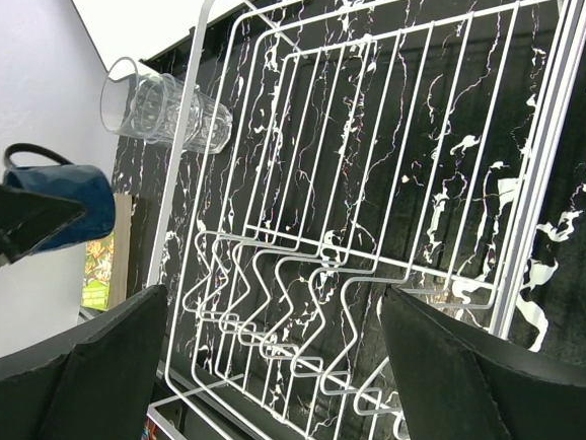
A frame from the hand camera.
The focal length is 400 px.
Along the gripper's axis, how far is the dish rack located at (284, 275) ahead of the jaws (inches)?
6.5
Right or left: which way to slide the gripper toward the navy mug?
left
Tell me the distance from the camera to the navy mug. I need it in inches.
15.7
